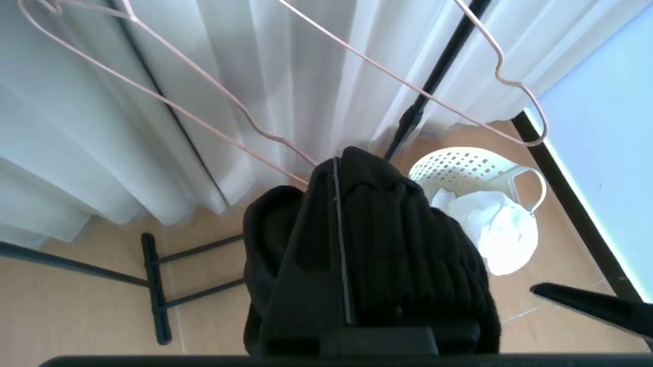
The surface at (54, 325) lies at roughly 115.0 cm from the camera.
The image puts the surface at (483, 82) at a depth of 118.4 cm.
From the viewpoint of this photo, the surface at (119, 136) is 79.0 cm away.
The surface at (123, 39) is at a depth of 54.5 cm.
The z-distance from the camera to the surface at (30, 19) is 48.5 cm.
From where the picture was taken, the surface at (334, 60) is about 78.0 cm away.
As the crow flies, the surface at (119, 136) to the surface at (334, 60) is 53.7 cm.
